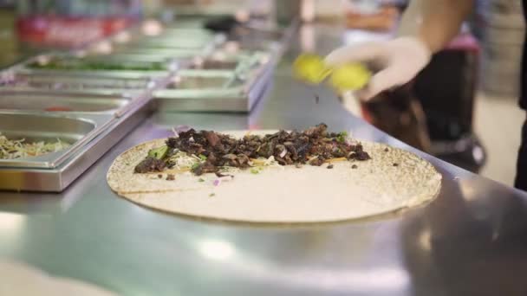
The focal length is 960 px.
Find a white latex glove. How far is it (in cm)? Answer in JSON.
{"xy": [385, 60], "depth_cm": 124.0}
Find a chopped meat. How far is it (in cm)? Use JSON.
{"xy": [256, 148], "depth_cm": 104.9}
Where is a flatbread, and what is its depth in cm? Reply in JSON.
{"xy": [283, 188], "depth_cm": 97.0}
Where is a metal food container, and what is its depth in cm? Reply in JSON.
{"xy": [94, 63], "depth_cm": 145.4}
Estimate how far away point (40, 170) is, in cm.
96.1
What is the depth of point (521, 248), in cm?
86.4
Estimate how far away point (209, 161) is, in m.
1.015
